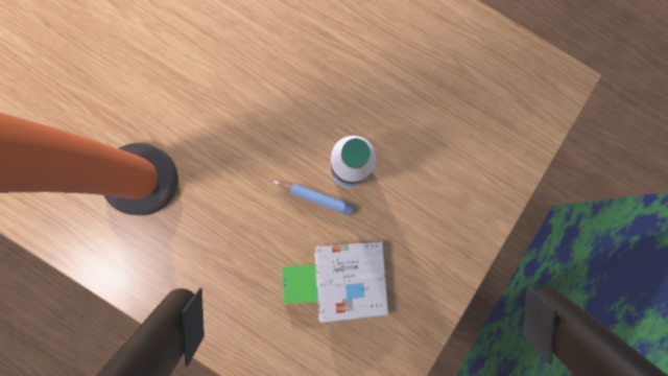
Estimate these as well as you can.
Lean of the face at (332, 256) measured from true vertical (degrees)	79 deg
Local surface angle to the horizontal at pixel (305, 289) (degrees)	0 deg
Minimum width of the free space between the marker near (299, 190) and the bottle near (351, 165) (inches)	0.7 inches
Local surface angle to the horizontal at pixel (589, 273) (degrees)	90 deg
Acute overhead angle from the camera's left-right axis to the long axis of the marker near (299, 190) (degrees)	20 deg
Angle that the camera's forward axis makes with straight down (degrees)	6 deg
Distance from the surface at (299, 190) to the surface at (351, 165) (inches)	4.8 inches
